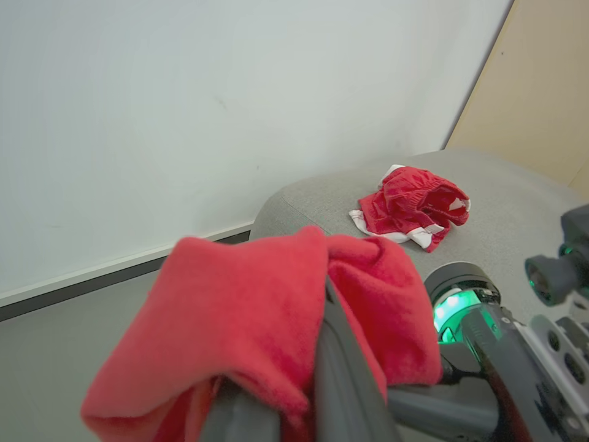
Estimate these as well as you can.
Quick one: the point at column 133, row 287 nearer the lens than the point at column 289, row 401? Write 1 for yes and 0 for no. 0
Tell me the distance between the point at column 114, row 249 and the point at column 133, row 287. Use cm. around 11.2 centimeters
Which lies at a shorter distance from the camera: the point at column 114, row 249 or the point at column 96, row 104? the point at column 96, row 104
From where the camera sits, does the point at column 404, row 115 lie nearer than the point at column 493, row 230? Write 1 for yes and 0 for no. 0
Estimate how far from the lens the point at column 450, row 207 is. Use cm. around 50.0 centimeters
